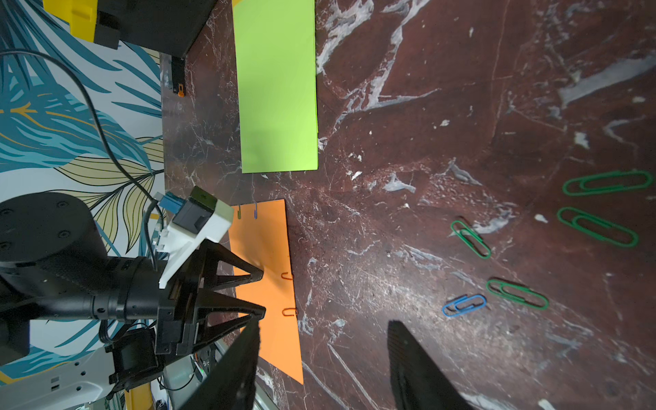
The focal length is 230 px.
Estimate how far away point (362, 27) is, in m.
0.193
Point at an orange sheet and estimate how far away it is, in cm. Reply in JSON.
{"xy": [258, 236], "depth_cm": 32.3}
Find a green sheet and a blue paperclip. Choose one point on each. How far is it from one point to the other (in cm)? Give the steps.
Green sheet: at (274, 24), depth ≈ 26.5 cm
Blue paperclip: at (452, 306), depth ≈ 16.2 cm
Difference in the image plane ≈ 29.7 cm
Depth difference = 26.5 − 16.2 = 10.3 cm
Total distance = √(difference in the image plane² + depth difference²) = √(29.7² + 10.3²) = 31.4 cm
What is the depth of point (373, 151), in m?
0.194
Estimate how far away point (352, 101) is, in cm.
20.5
